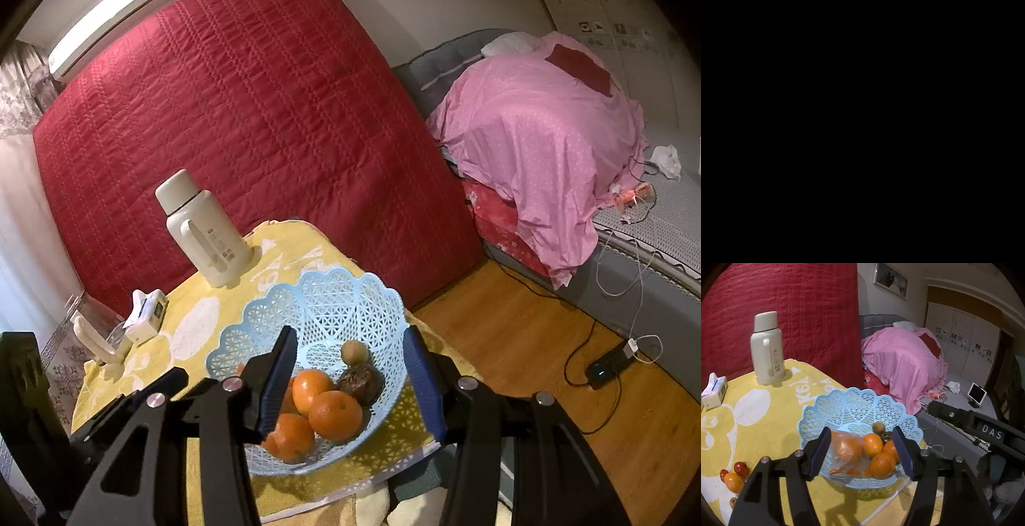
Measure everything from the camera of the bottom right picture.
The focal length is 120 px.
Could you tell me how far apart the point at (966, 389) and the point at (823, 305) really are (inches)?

about 86.1 inches

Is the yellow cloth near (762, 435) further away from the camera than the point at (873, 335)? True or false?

false

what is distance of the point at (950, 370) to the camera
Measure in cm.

about 279.3 centimetres

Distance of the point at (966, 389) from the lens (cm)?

about 144.9 centimetres

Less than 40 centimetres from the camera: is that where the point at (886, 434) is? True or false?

true

